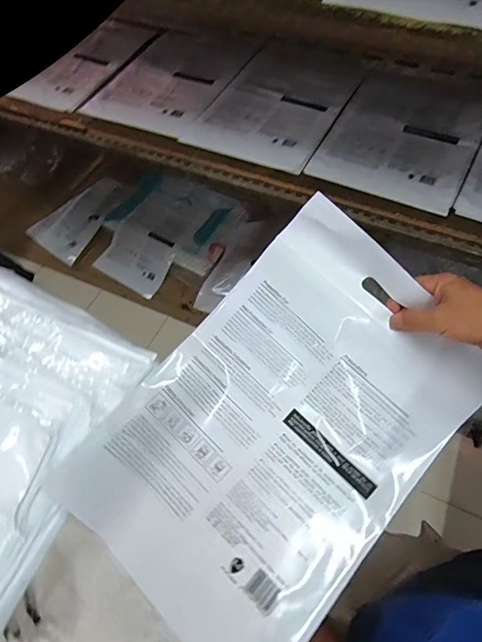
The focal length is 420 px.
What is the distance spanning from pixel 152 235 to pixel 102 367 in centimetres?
129.1

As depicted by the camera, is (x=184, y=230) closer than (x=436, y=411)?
No

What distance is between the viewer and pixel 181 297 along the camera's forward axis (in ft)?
5.295

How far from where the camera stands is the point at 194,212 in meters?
1.795

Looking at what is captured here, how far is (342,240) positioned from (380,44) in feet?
1.110

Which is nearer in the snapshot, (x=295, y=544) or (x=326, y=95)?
(x=295, y=544)

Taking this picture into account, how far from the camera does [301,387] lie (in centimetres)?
49.3

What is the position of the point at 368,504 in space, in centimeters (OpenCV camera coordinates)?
(13.8, 19.8, 45.9)

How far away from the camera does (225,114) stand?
3.523ft

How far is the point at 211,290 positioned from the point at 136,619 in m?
1.262

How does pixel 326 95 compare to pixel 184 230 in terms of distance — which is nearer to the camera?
pixel 326 95

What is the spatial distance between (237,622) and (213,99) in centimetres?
113.3

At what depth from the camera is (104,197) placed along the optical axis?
1969 millimetres

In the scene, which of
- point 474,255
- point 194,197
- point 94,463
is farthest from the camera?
point 194,197

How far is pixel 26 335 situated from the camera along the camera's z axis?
54.1 cm

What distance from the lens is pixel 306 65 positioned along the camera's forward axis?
108.3 centimetres

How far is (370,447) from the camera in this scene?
47.4 centimetres

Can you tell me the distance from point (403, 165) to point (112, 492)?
2.747 feet

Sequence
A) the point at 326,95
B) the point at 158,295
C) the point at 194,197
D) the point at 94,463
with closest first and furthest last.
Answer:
1. the point at 94,463
2. the point at 326,95
3. the point at 158,295
4. the point at 194,197

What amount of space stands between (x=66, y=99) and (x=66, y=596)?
1.192m

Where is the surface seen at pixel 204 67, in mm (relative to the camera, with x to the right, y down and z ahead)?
(-102, -714, 1170)

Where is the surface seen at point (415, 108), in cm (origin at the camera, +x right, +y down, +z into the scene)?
(42.0, -51.2, 99.6)

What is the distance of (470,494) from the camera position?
121.3cm
